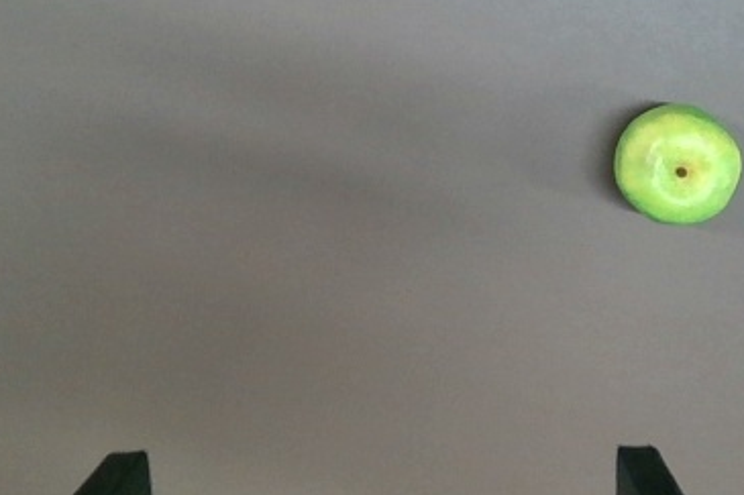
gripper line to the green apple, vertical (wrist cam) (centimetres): up by 3.1
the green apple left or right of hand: right
